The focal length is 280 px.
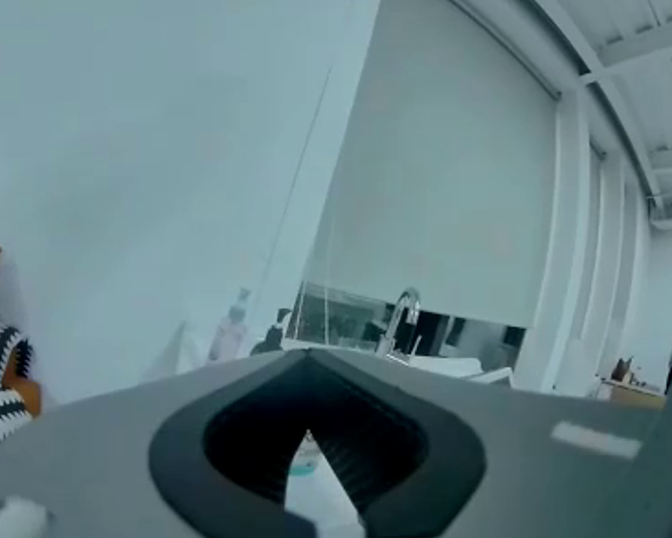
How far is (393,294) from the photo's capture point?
3.386 feet

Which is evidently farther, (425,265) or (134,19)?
(425,265)

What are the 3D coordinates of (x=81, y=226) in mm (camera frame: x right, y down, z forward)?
(-555, -69, 461)

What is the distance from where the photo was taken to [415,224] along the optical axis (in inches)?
40.75

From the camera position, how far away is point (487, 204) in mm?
1215

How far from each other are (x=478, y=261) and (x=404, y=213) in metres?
0.483

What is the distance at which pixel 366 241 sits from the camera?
95.2 centimetres

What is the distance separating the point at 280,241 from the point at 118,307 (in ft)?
1.341

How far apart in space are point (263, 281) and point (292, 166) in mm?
294

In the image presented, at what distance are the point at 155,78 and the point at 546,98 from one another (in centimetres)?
227.2

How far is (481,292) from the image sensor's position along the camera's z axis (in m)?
1.265

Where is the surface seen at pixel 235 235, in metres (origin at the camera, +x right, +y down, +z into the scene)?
(-0.231, -0.073, 0.612)

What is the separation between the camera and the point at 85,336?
19.56 inches

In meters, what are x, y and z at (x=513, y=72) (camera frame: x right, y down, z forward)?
(1.107, -1.113, 1.269)

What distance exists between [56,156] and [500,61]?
2.021 metres

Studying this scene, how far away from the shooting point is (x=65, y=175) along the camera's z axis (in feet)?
1.389

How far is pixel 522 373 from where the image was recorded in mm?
1567

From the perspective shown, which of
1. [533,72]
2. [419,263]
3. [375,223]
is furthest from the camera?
[533,72]

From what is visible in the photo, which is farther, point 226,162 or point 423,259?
point 423,259

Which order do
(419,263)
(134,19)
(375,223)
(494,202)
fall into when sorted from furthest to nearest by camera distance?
(494,202), (419,263), (375,223), (134,19)

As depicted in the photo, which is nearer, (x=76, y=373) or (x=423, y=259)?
(x=76, y=373)

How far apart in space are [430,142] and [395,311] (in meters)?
0.710

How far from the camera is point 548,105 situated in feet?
4.860
